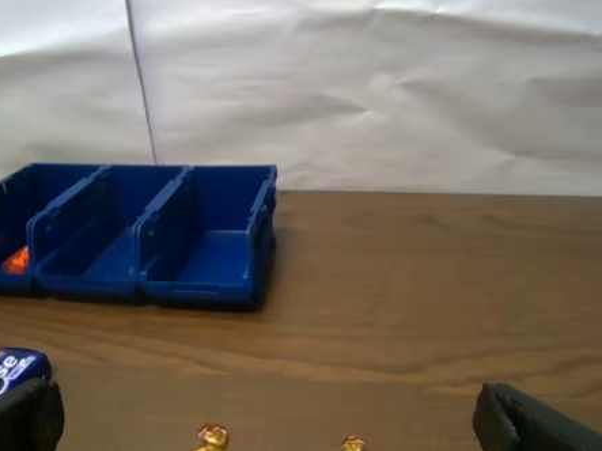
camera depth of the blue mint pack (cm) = 31
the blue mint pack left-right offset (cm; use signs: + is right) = -18
